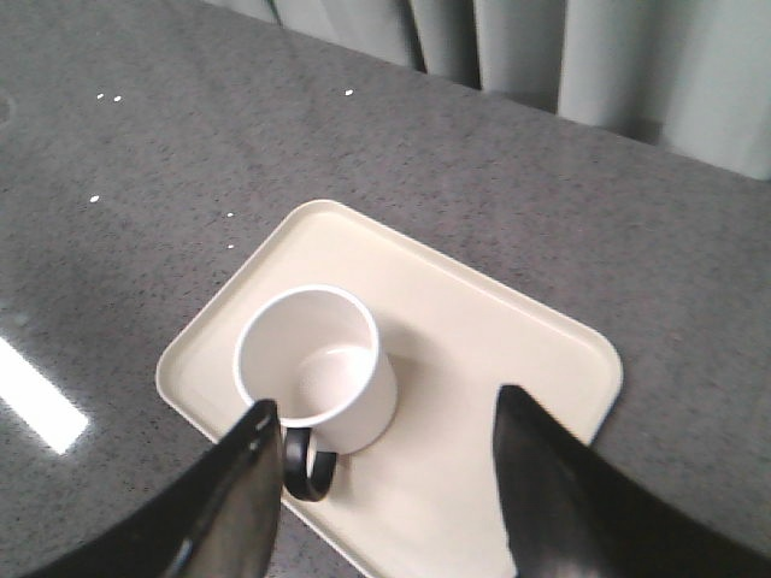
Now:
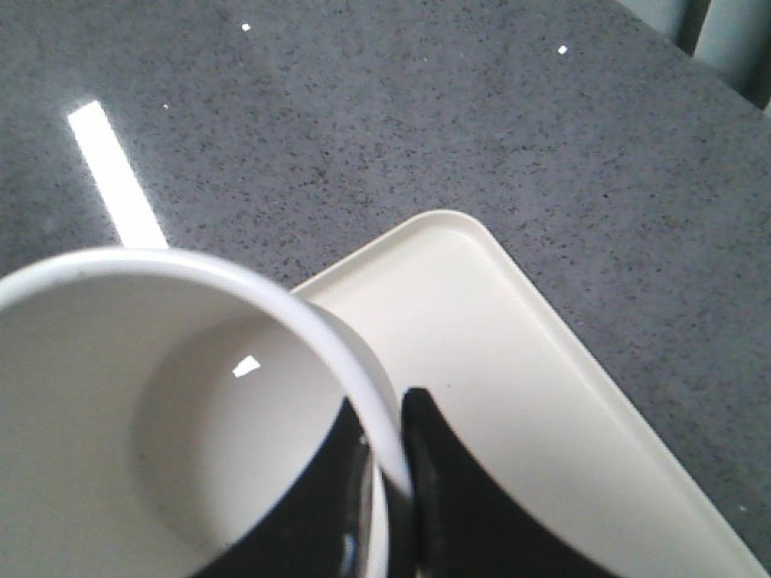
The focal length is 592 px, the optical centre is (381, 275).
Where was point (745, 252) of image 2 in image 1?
[492, 165]
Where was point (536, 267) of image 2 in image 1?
[380, 216]
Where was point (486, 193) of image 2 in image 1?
[332, 187]
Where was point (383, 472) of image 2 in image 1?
moved
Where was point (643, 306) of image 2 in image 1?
[448, 213]
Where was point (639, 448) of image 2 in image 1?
[471, 285]
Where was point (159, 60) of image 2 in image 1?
[63, 186]
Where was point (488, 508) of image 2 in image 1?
on the gripper
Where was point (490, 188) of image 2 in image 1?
[334, 183]
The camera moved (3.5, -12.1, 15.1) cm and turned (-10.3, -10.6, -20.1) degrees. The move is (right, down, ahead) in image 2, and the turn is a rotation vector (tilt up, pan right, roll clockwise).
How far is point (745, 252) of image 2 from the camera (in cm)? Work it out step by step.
Same point in image 1: (492, 165)
Lens distortion: small
Without the rotation = (492, 165) rotated by (10.3, 10.6, 20.1) degrees = (672, 113)
Parallax in y = 113 - 252 = -139 px
Pixels from centre = 113 - 275 = -162 px
Depth = (focal length * move down - pixels from centre * move ahead) / parallax = (592 * (-12.1) - (-162) * 15.1) / (-139) = (-7163.2 - (-2446.2)) / (-139) = -4717 / (-139) = 33.9 cm
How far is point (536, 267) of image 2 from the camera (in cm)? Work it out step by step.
Same point in image 1: (380, 216)
Lens distortion: small
Without the rotation = (380, 216) rotated by (10.3, 10.6, 20.1) degrees = (532, 128)
Parallax in y = 128 - 267 = -139 px
Pixels from centre = 128 - 275 = -147 px
Depth = (focal length * move down - pixels from centre * move ahead) / parallax = (592 * (-12.1) - (-147) * 15.1) / (-139) = (-7163.2 - (-2219.7)) / (-139) = -4943.5 / (-139) = 35.6 cm
